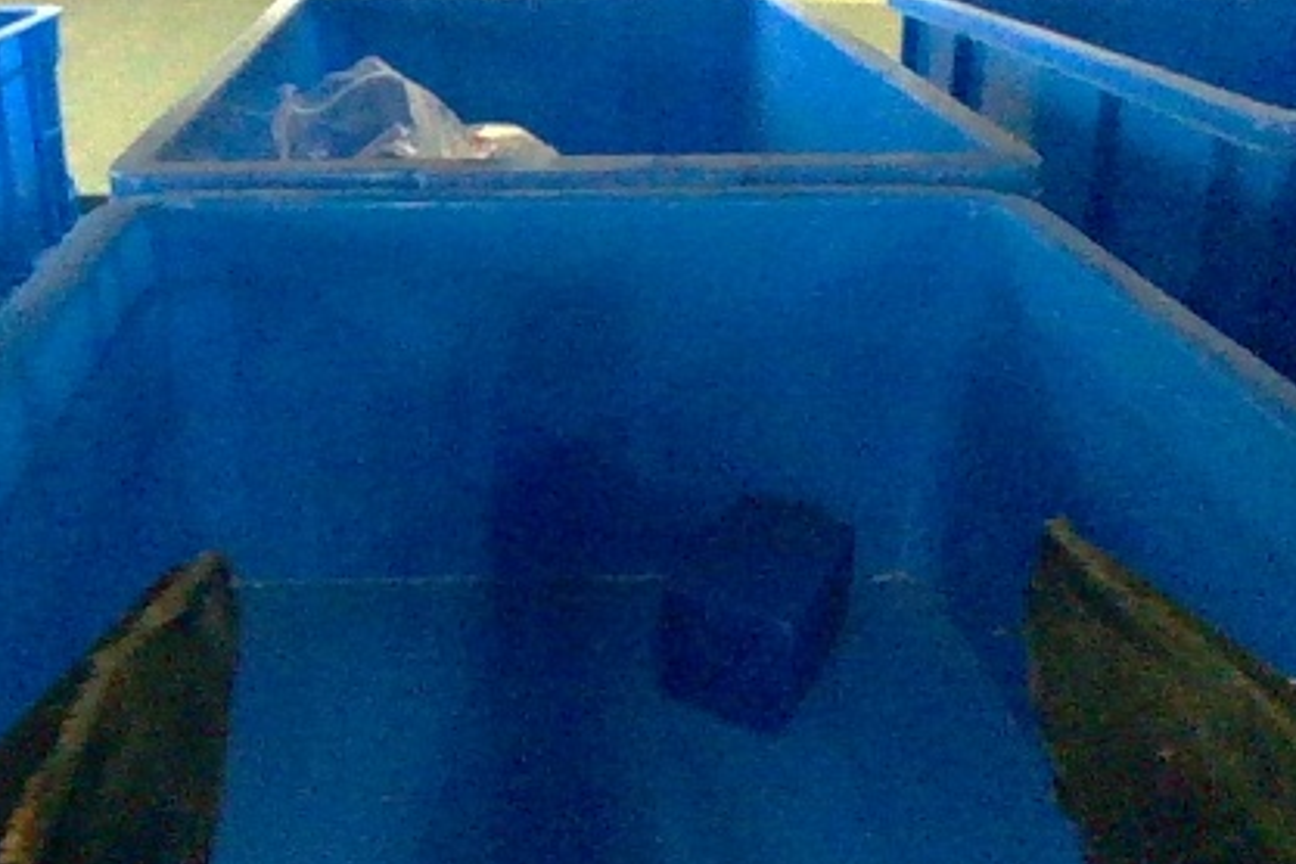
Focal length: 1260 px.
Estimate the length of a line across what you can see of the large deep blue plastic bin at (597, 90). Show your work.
Actual size ~ 34.4 cm
Edges: (194, 90), (933, 90)
Size in the image = 933 - 194 = 739 px
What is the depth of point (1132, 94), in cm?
55.8
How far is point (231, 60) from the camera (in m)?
0.67
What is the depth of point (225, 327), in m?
0.45
